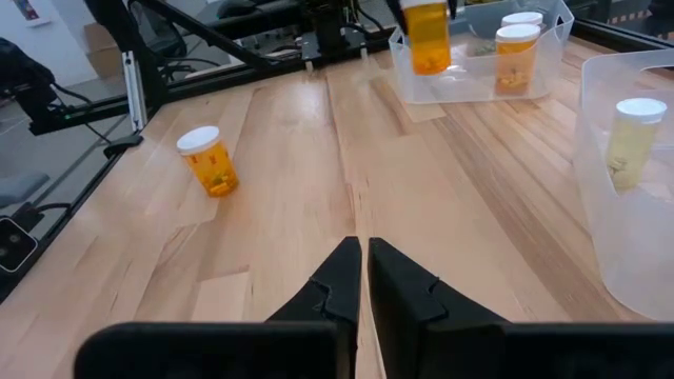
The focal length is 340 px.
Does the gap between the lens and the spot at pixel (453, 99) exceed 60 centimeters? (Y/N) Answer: N
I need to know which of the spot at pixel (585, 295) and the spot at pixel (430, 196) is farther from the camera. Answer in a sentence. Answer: Depth comparison of the spot at pixel (585, 295) and the spot at pixel (430, 196): the farther is the spot at pixel (430, 196).
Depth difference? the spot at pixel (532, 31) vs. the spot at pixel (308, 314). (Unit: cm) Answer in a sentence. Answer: The depth gap between the spot at pixel (308, 314) and the farther spot at pixel (532, 31) is 32.2 centimeters.
